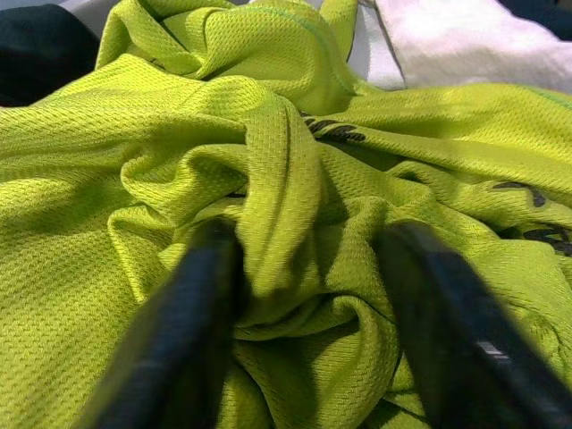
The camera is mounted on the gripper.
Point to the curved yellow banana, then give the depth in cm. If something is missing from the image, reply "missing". missing
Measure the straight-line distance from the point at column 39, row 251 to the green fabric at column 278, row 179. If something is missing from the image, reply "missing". 6.1 centimeters
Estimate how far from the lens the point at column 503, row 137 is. 13.0 centimeters
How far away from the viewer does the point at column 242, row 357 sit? 8.7 centimeters
